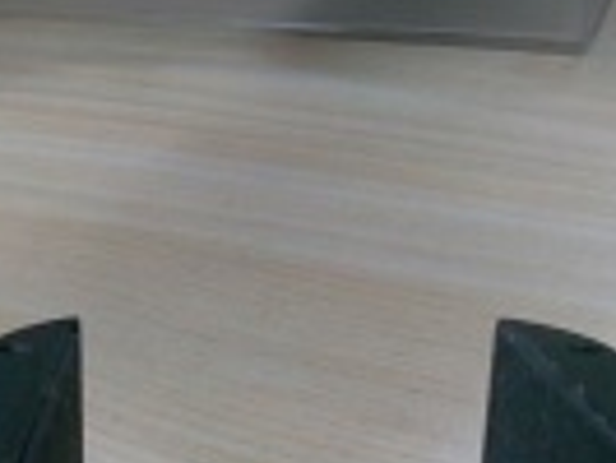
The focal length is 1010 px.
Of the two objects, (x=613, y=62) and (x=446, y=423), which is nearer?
(x=446, y=423)

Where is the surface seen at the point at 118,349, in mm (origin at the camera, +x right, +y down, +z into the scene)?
(-36, 23, 188)

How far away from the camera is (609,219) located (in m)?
0.177

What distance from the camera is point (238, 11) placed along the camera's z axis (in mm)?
230

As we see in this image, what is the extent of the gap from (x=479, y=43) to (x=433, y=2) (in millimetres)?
14

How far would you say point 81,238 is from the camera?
0.686 feet

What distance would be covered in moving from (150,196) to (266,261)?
0.114 ft

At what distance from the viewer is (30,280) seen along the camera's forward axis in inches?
8.10

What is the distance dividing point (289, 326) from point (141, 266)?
0.037 metres

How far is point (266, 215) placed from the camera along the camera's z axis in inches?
7.85

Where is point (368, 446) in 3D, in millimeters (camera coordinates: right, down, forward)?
(9, 35, 162)

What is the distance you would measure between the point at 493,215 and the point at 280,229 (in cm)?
4.0

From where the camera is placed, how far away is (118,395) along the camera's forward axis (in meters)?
0.181

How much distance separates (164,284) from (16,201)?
0.163ft

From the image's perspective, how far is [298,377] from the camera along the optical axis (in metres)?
0.174

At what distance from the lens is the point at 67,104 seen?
0.239m

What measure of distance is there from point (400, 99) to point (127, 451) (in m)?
0.089

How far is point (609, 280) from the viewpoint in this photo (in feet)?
0.557

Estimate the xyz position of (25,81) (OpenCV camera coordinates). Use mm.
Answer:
(-71, -37, 250)
